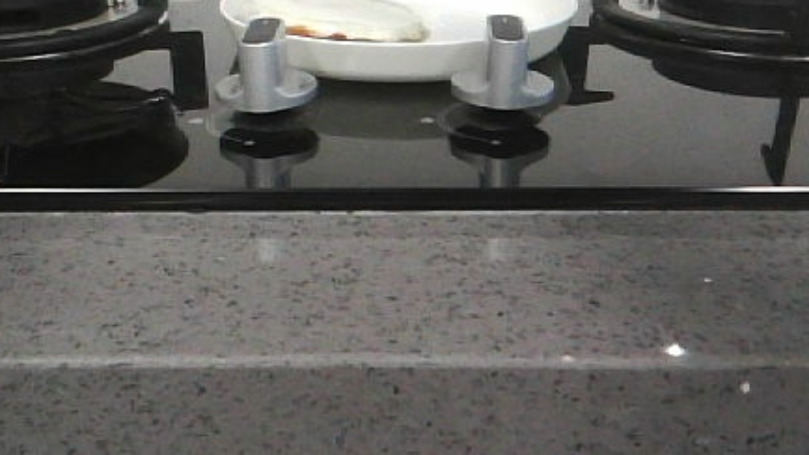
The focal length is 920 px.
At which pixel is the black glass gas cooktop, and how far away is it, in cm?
(377, 133), 41.1 cm
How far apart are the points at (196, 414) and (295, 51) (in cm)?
21.2
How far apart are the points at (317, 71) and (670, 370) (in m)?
0.23
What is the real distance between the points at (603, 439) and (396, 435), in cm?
5.4
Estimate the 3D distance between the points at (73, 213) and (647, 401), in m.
0.19
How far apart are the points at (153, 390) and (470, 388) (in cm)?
8.1
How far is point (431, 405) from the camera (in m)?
0.24
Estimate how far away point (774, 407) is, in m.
0.23
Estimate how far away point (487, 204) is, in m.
0.31
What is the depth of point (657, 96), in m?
0.82
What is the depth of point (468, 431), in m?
0.24
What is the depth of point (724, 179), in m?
0.86
